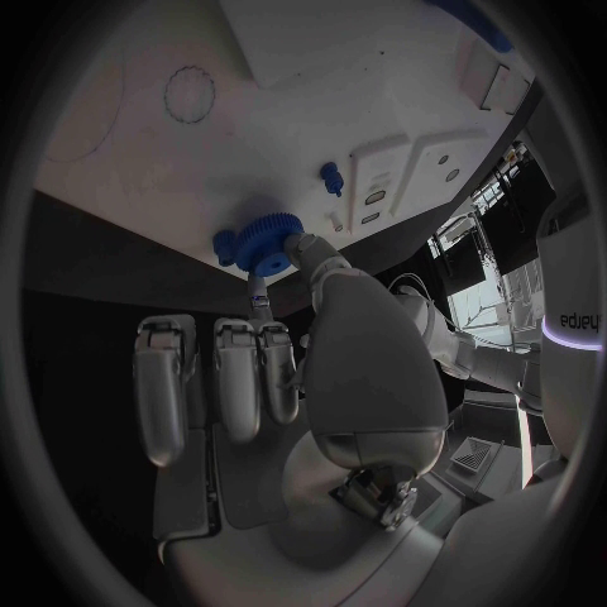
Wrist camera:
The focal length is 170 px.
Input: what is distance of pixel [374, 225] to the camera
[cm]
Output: 22.3cm
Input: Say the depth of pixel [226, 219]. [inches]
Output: 4.8in
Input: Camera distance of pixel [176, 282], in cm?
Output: 17.1cm
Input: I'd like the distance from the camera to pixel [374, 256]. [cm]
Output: 38.7cm
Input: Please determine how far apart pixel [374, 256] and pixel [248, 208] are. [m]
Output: 0.349m
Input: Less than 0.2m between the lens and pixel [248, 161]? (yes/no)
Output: Yes
